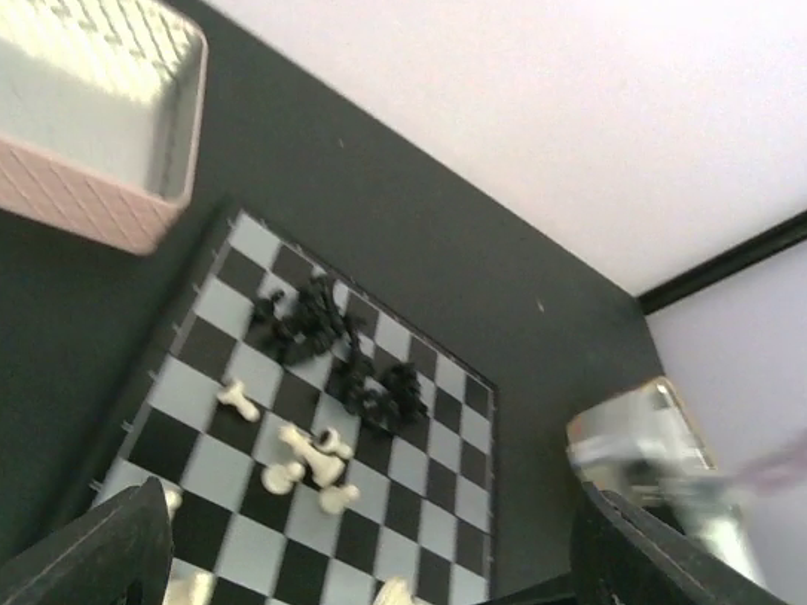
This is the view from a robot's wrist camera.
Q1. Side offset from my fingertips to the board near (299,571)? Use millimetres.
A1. 40 millimetres to the left

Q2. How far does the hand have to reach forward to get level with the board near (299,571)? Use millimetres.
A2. roughly 145 millimetres

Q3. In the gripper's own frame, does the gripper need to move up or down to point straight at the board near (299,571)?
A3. down

